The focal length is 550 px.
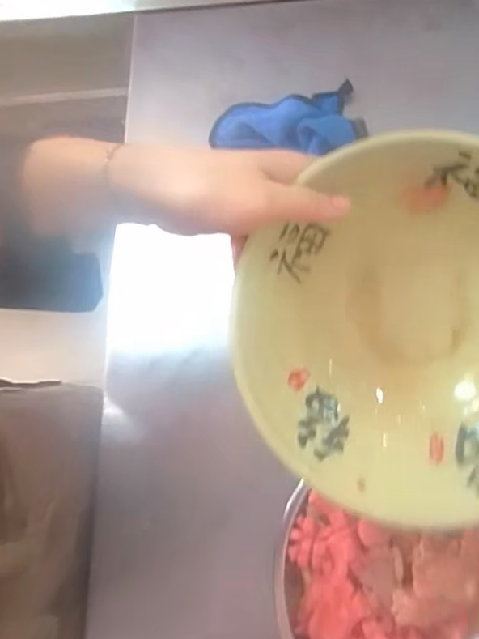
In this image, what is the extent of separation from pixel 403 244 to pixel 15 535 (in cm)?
32.8

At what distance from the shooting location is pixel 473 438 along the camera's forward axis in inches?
13.94

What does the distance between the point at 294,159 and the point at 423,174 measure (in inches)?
3.27

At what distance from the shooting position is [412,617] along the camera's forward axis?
0.382 m

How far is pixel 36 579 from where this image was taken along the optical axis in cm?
44.6

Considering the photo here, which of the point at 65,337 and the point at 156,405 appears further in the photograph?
the point at 65,337

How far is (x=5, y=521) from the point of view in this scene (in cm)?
42.6

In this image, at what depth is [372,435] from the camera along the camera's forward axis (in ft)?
1.216

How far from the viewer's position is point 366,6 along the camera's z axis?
0.647m

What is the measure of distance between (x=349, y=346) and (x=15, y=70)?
0.640m

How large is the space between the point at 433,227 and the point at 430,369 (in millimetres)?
99

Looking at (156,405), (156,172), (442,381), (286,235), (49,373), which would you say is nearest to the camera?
(156,172)

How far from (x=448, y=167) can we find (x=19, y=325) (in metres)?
0.520

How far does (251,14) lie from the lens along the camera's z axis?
66.6 centimetres

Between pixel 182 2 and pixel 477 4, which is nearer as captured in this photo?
pixel 477 4

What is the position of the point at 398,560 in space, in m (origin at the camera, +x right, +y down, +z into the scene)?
(0.110, 0.158, 0.393)

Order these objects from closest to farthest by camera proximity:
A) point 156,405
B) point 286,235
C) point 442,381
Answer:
point 286,235
point 442,381
point 156,405

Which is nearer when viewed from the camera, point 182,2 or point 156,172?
point 156,172

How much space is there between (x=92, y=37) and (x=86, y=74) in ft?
0.170

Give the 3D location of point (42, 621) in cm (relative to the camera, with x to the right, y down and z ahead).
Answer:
(-13.3, 20.5, 45.7)

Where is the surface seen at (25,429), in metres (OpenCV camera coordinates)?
(-0.162, 0.080, 0.481)

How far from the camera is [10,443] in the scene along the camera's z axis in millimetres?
455

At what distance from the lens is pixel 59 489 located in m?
0.481
